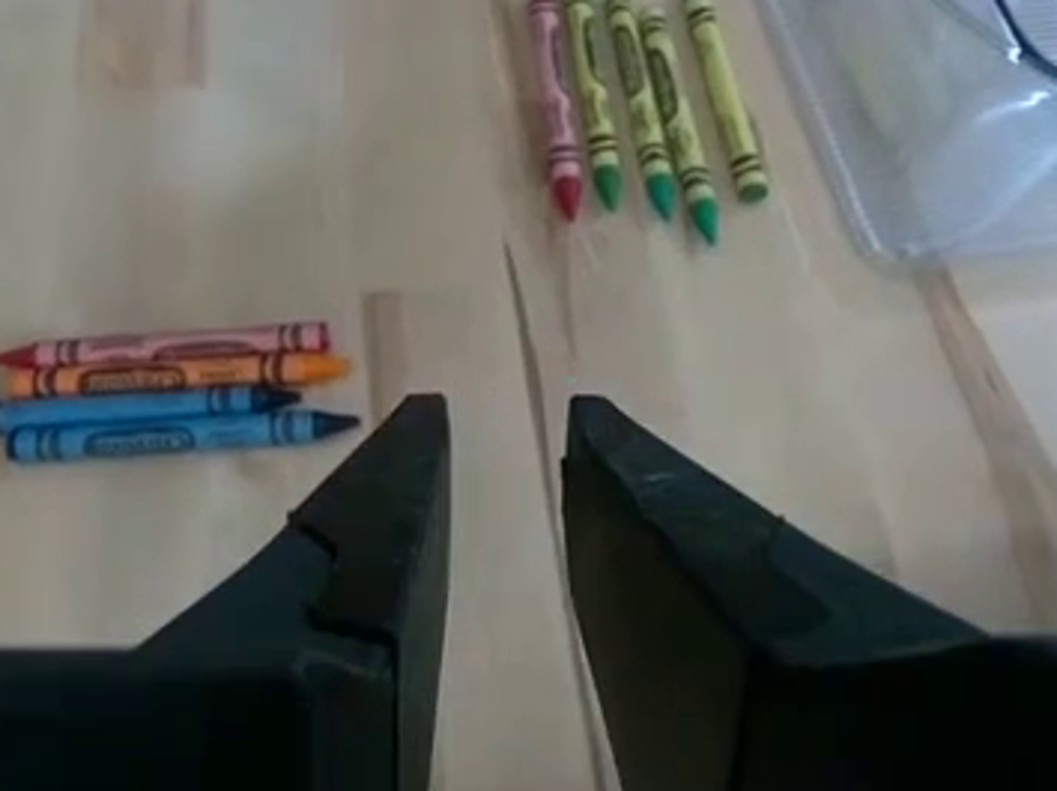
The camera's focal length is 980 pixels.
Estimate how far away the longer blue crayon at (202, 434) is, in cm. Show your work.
Physical span ≈ 9.1 cm
Edge pixels: (6, 447), (355, 424)
Span in the image = sqrt((355 - 6)^2 + (447 - 424)^2) = 350 px
Distance from the camera = focal length * physical span / span in the image = 980 * 9.1 / 350 = 25.5 cm
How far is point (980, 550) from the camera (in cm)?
25.1
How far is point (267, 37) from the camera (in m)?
0.327
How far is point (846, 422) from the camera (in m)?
0.267
